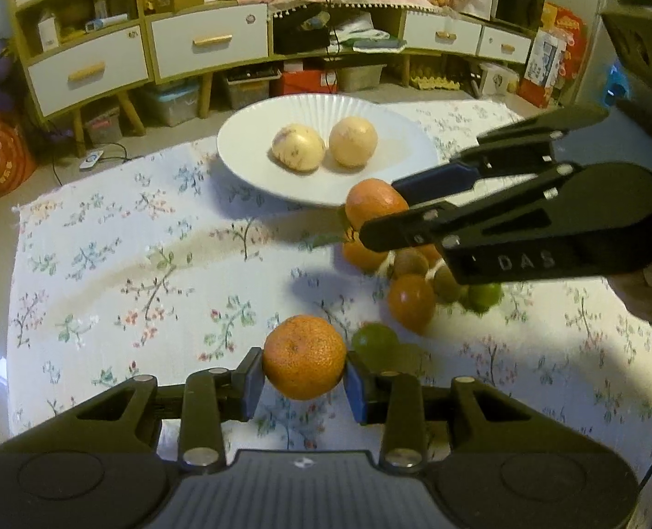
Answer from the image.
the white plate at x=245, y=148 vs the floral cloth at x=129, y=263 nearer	the floral cloth
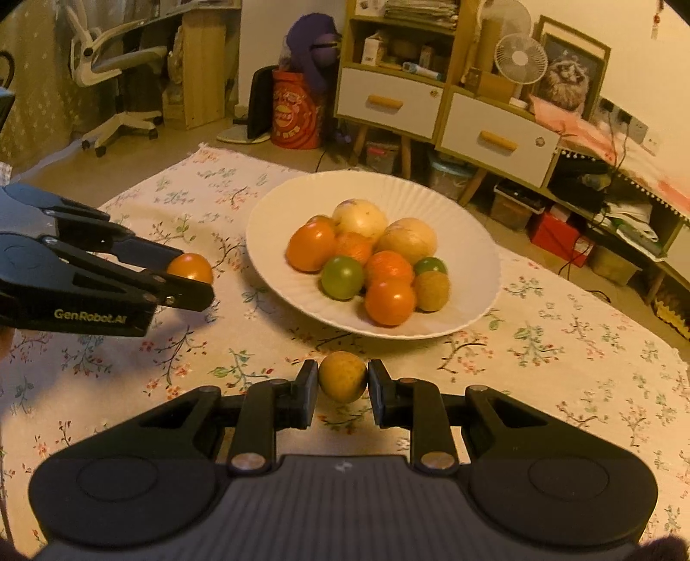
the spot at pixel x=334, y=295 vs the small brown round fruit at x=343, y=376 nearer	the small brown round fruit at x=343, y=376
